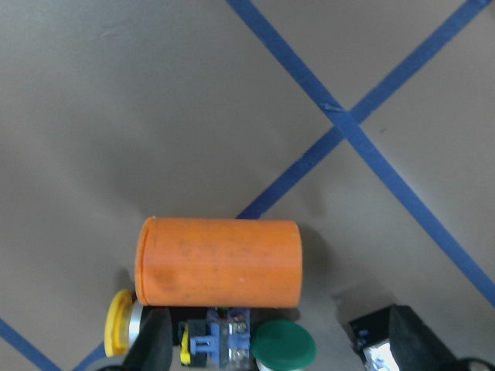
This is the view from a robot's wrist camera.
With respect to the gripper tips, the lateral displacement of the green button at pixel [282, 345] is 0.6 centimetres right.
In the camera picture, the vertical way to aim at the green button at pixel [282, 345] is down.
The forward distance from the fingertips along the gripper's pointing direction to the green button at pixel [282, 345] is 3.8 centimetres.
